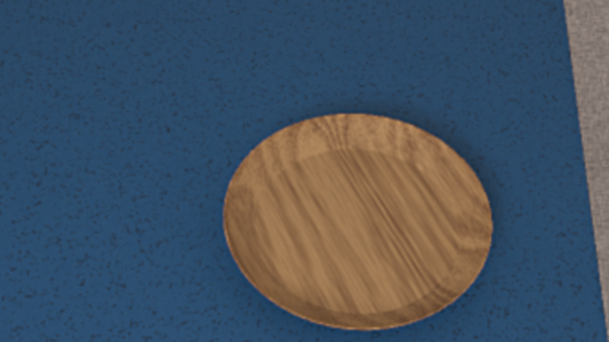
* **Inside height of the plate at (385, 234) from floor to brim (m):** 0.017 meters
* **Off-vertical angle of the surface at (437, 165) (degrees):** 57°
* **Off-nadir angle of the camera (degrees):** 39°
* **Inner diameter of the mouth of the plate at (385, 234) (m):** 0.197 meters
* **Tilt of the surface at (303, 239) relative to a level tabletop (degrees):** 0°
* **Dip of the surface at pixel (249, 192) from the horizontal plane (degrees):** 32°
